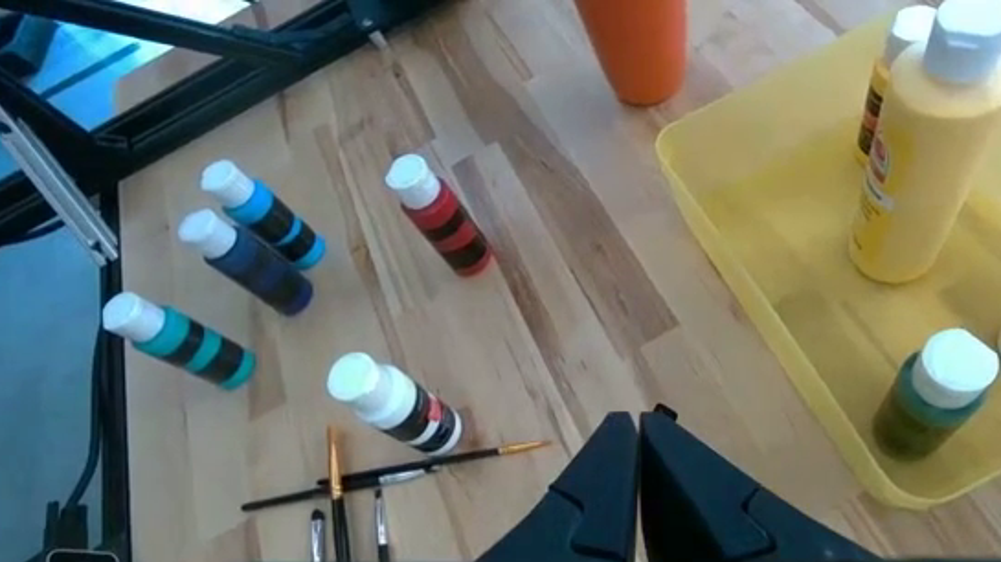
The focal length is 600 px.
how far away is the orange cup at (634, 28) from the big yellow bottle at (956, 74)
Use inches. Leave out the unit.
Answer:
8.7
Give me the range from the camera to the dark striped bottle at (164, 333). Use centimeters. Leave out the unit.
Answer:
38.7
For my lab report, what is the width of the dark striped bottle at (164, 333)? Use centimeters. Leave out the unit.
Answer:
3.3
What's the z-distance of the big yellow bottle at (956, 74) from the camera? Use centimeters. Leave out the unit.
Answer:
23.4
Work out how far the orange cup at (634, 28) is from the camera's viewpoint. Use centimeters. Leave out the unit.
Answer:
39.4
